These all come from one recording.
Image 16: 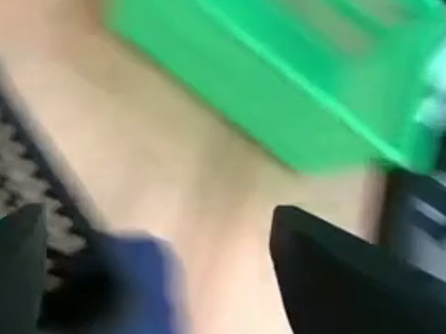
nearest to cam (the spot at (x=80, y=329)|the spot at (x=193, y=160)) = the spot at (x=80, y=329)
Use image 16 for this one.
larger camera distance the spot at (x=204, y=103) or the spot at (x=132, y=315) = the spot at (x=204, y=103)
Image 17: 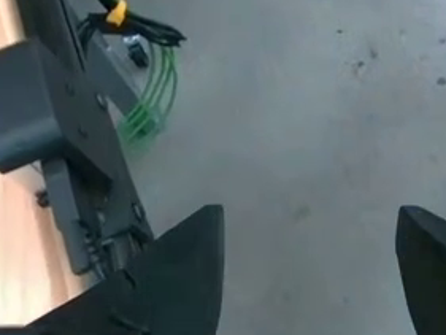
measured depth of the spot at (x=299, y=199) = 1.105 m
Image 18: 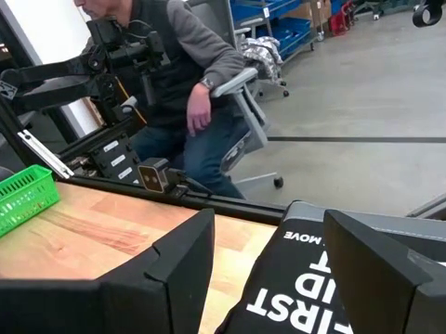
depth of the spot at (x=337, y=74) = 2.549 m
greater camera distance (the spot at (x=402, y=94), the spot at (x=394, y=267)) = the spot at (x=402, y=94)
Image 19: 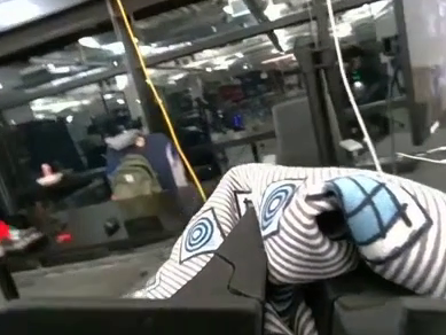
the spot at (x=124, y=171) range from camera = 2.572 m
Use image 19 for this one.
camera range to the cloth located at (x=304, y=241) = 0.071 m
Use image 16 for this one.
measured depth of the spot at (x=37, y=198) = 0.163 m
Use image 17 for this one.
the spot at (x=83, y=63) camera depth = 0.263 m
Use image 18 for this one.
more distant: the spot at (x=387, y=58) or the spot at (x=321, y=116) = the spot at (x=387, y=58)
